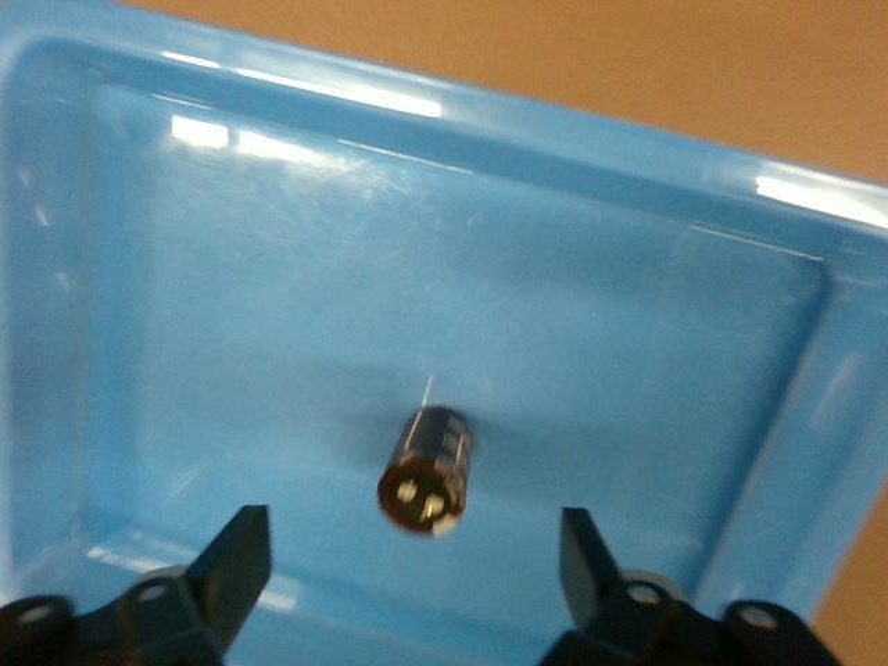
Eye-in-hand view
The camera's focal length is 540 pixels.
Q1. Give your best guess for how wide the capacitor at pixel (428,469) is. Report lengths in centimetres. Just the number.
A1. 2.8

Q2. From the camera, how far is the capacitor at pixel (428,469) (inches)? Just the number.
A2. 6.9

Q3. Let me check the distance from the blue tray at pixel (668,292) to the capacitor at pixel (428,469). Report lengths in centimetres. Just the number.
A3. 10.9

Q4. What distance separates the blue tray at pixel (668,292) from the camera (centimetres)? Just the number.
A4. 19.8

